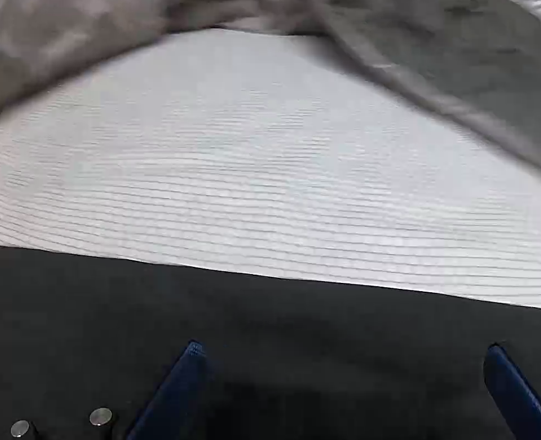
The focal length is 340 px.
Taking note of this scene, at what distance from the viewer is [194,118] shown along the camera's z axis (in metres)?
0.360

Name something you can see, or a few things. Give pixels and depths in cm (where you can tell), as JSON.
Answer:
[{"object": "pants", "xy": [330, 323]}, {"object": "white mattress cover", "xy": [275, 180], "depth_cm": 27.9}]

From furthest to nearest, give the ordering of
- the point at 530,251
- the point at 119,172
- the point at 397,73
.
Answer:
the point at 397,73 → the point at 119,172 → the point at 530,251

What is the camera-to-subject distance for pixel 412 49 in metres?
0.392

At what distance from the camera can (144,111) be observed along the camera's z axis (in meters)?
0.380

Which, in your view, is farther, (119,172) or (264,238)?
(119,172)

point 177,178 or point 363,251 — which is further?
point 177,178

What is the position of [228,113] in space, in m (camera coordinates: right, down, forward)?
(-0.051, -0.119, 0.365)

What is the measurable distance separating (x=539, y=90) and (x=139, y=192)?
55.3cm

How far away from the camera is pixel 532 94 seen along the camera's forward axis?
0.357 meters

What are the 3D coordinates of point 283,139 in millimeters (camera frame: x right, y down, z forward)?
(11, -78, 325)

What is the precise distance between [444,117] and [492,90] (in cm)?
8.4

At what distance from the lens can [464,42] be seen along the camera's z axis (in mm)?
445

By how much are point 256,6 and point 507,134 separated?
1.707ft

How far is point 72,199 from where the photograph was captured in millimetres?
277

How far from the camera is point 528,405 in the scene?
6.0 centimetres

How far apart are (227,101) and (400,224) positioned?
254 millimetres

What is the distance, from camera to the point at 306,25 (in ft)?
1.864
